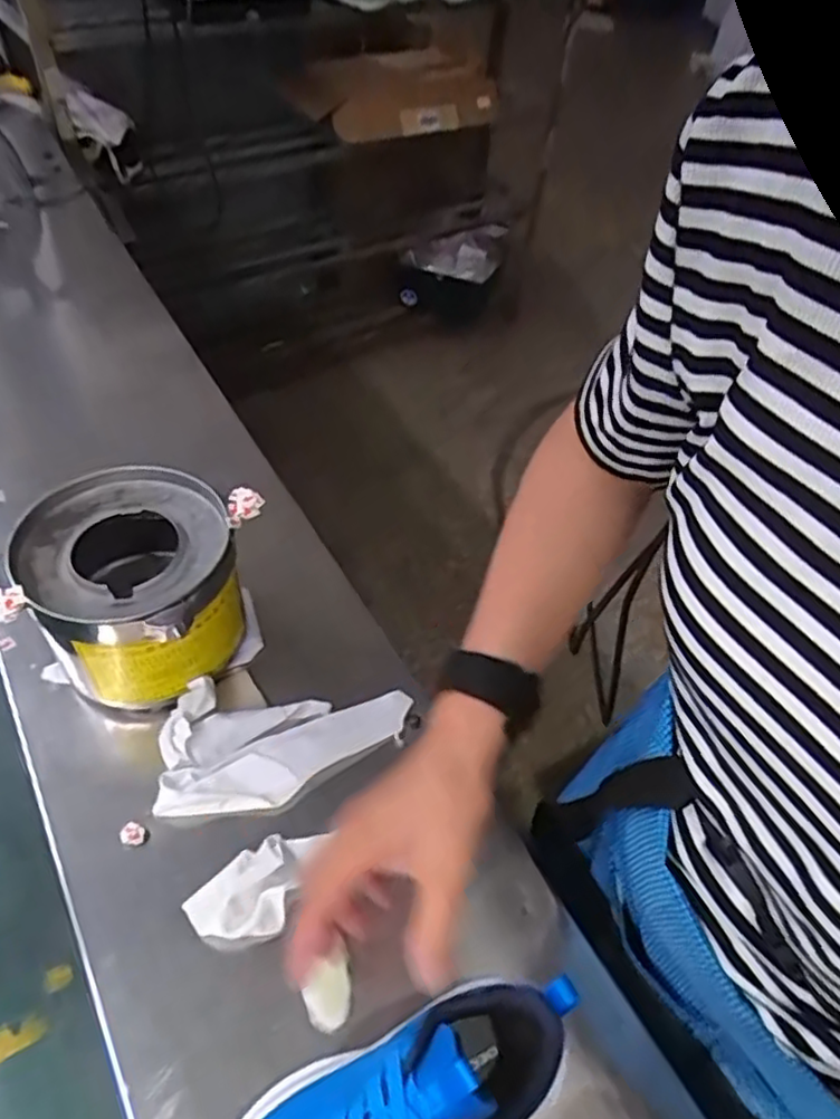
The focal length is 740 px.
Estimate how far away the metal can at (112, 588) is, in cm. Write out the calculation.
Edges: (125, 466), (125, 711)
Physical size ≈ 17.8 cm
Size in pixels = 711 − 466 = 245 px
Depth = focal length × physical size ÷ size in pixels = 740 × 17.8 ÷ 245 = 53.8 cm
